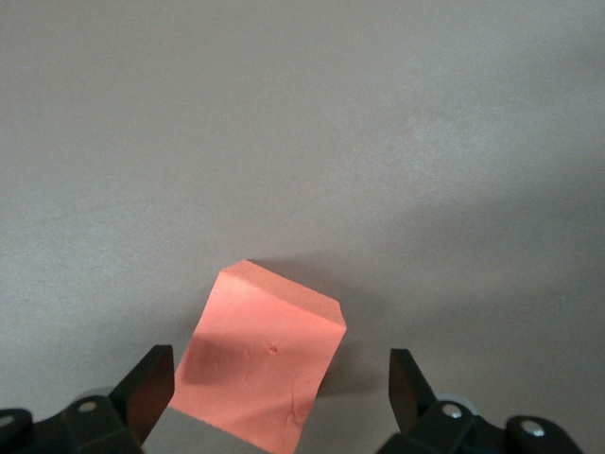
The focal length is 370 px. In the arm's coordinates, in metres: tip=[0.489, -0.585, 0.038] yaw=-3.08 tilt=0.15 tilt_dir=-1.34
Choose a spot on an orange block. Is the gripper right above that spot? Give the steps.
Orange block: pixel (267, 336)
Where the gripper would land: (282, 369)
Error right in the image ≈ -0.005 m
Error up in the image ≈ 0.019 m
Image right, in the arm's axes = (cos(yaw), sin(yaw)) = (cos(-3.08), sin(-3.08)) = (-0.998, -0.062)
Image up, in the arm's axes = (-sin(yaw), cos(yaw)) = (0.062, -0.998)
Move = error right × image right + error up × image up = -0.005 × (-0.998, -0.062) + 0.019 × (0.062, -0.998) = (0.006, -0.019) m
New position = tip + move = (0.489, -0.585) + (0.006, -0.019) = (0.495, -0.604) m
Length of the move = √(0.006² + (-0.019)²) = 0.01992 m
Lined up (within 0.02 m)? 0.01992 < 0.02, so yes
